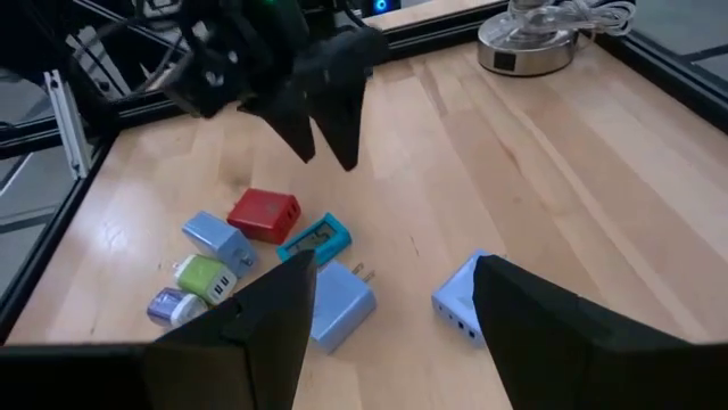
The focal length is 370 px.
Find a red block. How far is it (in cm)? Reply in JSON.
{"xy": [264, 215], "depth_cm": 35.4}
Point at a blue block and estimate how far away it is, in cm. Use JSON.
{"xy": [221, 243], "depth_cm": 31.4}
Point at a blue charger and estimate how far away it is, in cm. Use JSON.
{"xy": [453, 305], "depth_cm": 25.9}
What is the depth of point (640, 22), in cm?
208.9
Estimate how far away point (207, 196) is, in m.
0.43
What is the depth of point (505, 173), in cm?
36.8
